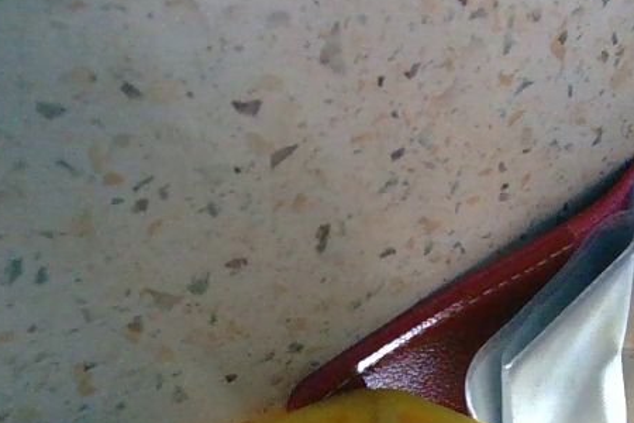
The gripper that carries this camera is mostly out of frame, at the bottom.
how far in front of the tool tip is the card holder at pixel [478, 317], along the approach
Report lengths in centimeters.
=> 1.1 cm
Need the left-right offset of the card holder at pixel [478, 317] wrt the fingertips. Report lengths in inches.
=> right by 0.7 in
